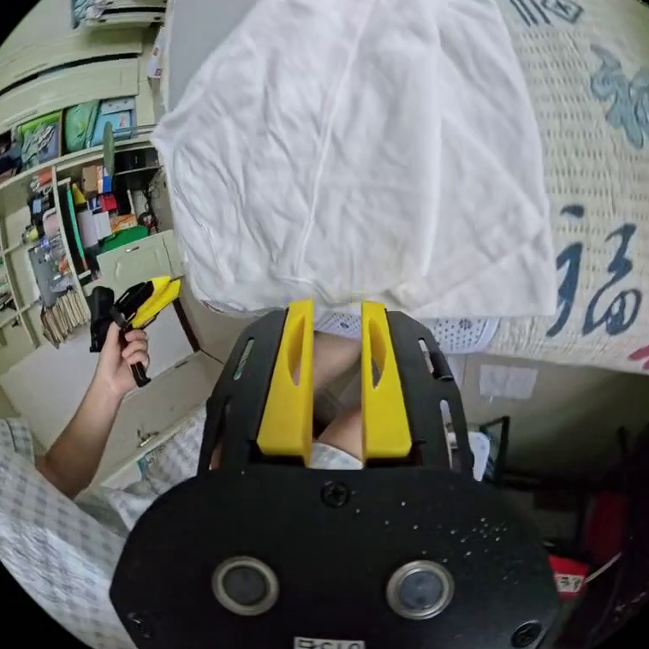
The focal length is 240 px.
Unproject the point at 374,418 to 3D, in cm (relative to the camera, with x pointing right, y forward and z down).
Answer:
(1.4, 6.8, 2.8)

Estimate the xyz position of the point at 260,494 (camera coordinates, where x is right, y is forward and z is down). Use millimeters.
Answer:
(-15, 47, 39)

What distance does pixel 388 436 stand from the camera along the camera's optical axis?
0.206ft

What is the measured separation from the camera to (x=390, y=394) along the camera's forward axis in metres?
0.07

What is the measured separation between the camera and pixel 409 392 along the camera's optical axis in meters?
0.07

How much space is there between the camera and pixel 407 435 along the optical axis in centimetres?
6.2

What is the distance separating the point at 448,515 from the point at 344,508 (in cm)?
2.4

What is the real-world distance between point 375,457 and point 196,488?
0.05 metres

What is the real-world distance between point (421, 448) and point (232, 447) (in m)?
0.05

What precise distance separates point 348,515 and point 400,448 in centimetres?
2.4

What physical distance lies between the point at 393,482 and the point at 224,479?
4.0cm

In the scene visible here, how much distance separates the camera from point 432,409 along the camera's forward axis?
68 mm

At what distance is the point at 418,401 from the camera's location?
0.07 metres

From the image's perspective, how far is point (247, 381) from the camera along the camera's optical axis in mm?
80

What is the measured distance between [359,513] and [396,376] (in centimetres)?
4.6

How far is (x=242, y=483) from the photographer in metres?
0.05

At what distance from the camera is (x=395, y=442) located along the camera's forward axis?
61 millimetres

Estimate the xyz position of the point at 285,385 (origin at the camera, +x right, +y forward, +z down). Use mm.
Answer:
(-13, 78, 20)
